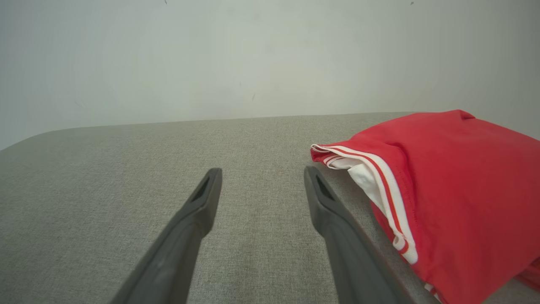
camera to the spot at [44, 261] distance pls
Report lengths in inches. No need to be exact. 6
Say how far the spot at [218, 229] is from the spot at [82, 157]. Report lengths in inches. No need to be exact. 9
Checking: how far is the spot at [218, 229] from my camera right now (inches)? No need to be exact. 7
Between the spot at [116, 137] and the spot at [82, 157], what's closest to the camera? spot at [82, 157]
